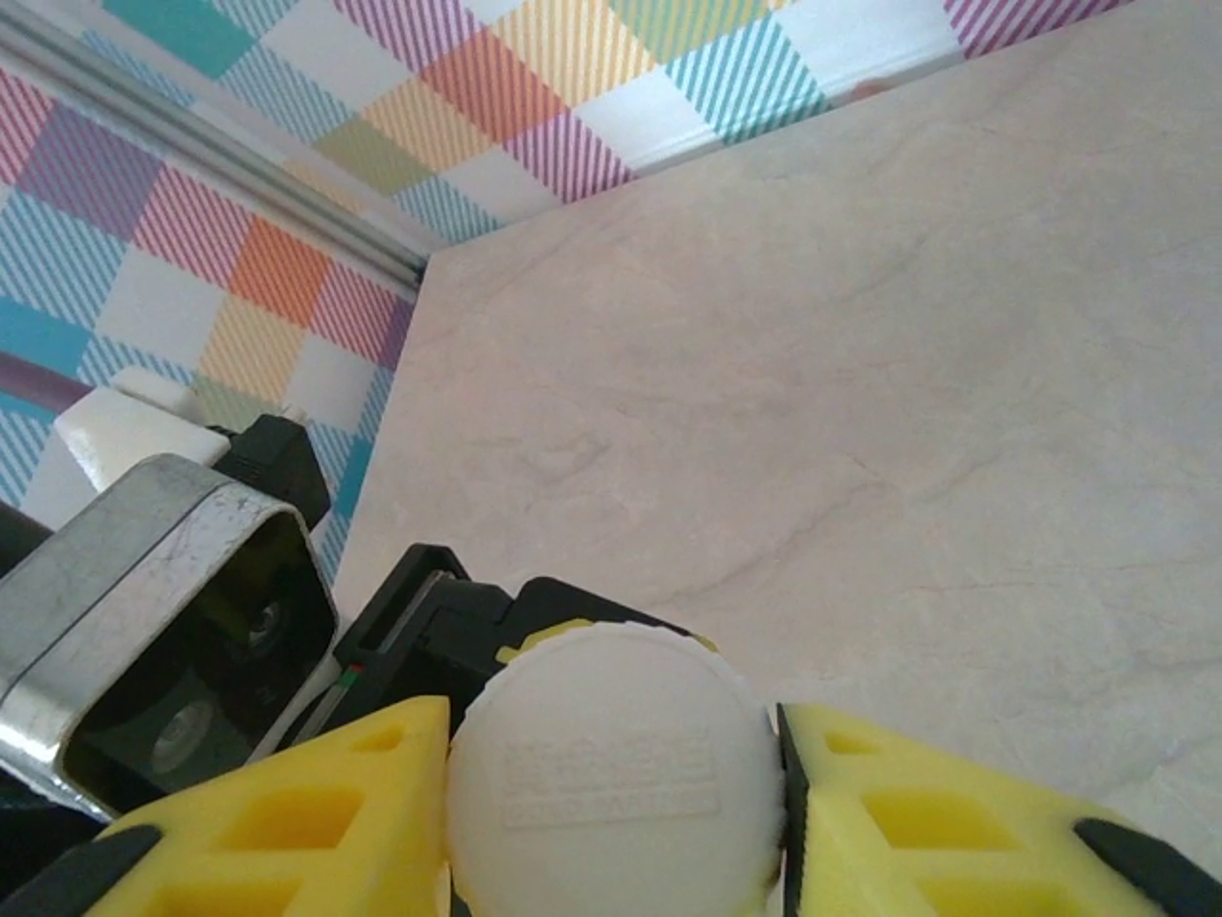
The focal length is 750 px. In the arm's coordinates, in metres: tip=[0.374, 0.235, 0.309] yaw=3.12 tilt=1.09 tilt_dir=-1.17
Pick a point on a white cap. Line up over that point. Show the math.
White cap: at (613, 791)
Going straight down, the gripper lands at: (614, 744)
Offset right in the picture ≈ 0.007 m
Offset up in the picture ≈ -0.007 m
Picture right, in the arm's axes = (cos(yaw), sin(yaw)) = (cos(3.12), sin(3.12)) = (-1.000, 0.022)
Picture up, in the arm's axes = (-sin(yaw), cos(yaw)) = (-0.022, -1.000)
Move = offset right × picture right + offset up × picture up = 0.007 × (-1.000, 0.022) + (-0.007) × (-0.022, -1.000) = (-0.007, 0.007) m
Target = tip + move = (0.374, 0.235) + (-0.007, 0.007) = (0.367, 0.242) m
Length of the move = √((-0.007)² + 0.007²) = 0.010 m
Lined up to begin with (within 0.02 m)? 0.010 < 0.02, so yes
